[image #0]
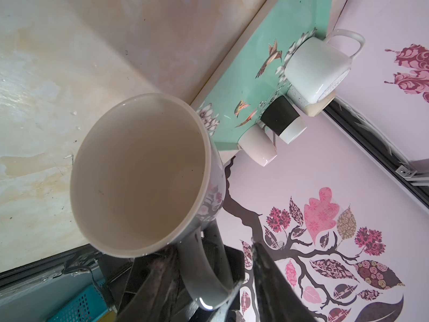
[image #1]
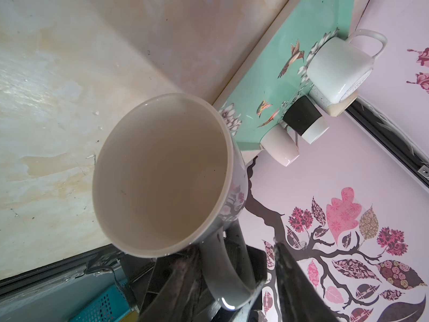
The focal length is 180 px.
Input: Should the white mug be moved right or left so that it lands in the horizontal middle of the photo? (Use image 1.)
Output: left
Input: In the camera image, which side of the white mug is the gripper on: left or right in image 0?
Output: left
